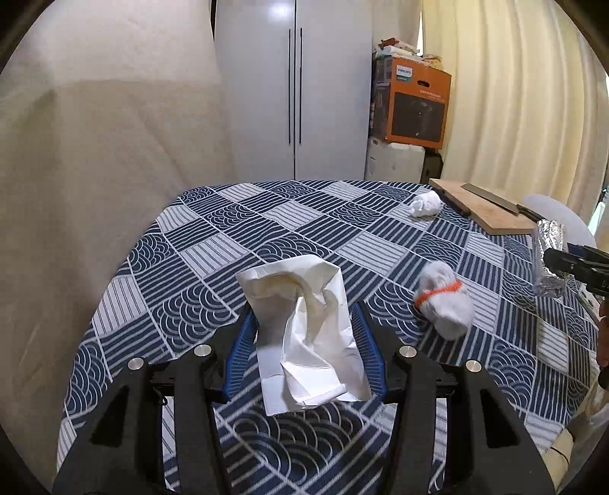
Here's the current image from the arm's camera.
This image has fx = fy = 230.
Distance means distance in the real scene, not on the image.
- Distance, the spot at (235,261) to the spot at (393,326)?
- approximately 19.9 cm
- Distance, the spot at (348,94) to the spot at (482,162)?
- approximately 91.3 cm
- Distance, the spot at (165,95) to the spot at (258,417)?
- approximately 53.8 cm
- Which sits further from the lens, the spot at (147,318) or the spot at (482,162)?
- the spot at (482,162)
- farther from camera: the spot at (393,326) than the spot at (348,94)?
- no
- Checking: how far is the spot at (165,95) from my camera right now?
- approximately 33.8 cm
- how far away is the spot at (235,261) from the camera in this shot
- approximately 28.5 cm
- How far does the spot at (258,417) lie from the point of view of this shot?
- approximately 13.7 cm
